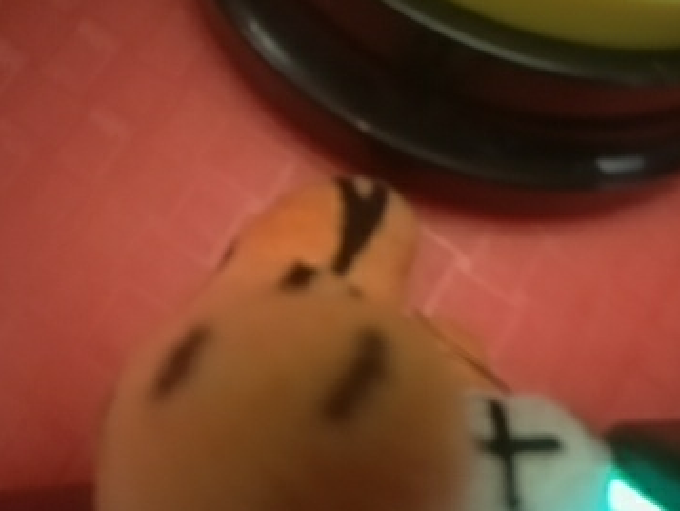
3D dist the point at (105,92) to the point at (503,296)	5.6 cm
3D dist the point at (227,210) to the point at (517,372)	4.2 cm
3D dist the point at (185,262) to the point at (494,239)	3.9 cm
the point at (517,372) depth	7.8 cm
range to the point at (494,239)	8.1 cm
